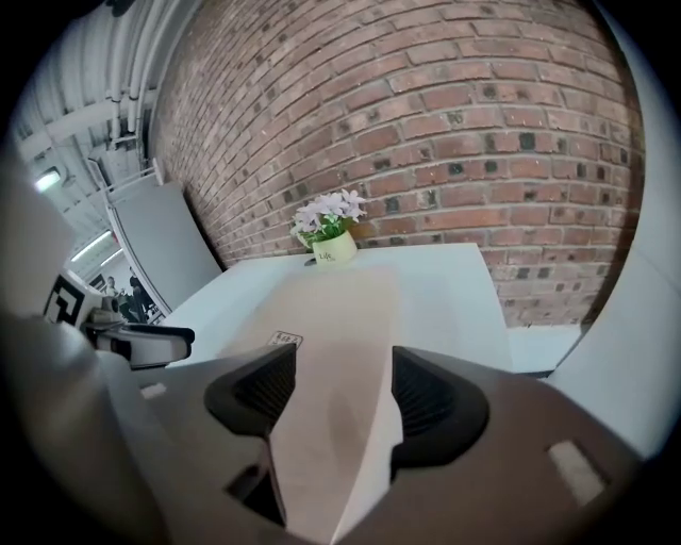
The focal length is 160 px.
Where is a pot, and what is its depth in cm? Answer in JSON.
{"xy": [333, 249], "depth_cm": 42.6}
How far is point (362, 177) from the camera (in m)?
0.40
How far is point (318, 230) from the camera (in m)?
0.38
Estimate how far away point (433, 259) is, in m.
0.33
